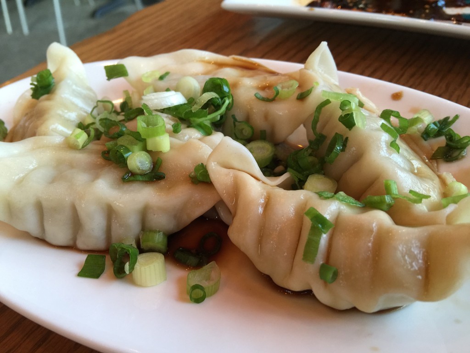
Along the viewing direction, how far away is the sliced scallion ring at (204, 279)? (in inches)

The sliced scallion ring at (204, 279) is at a depth of 7.7 in.

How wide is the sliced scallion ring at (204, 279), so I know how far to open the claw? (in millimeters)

For the sliced scallion ring at (204, 279), the width is 11 mm.

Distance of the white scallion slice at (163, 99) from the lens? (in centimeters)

The distance from the camera to the white scallion slice at (163, 99) is 23.7 cm.

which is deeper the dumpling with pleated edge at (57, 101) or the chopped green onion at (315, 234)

Between the dumpling with pleated edge at (57, 101) and the chopped green onion at (315, 234), the greater distance from the camera belongs to the dumpling with pleated edge.

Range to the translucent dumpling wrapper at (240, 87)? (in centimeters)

The translucent dumpling wrapper at (240, 87) lies at roughly 24.8 cm from the camera.

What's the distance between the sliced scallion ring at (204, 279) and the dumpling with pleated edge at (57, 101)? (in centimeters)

The vector from the sliced scallion ring at (204, 279) to the dumpling with pleated edge at (57, 101) has a length of 10.6 cm.

